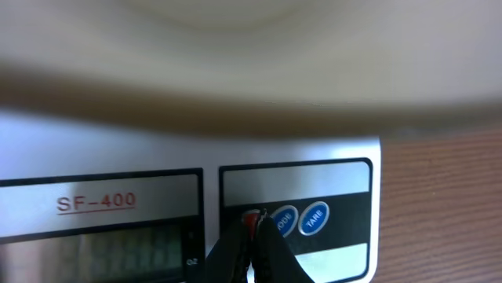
longest side of the TARE button at 314,216	16 mm
the TARE button at 314,216 to the scale at 122,196 straight line	73 mm
more distant of the TARE button at 314,216 / the scale at 122,196	the TARE button
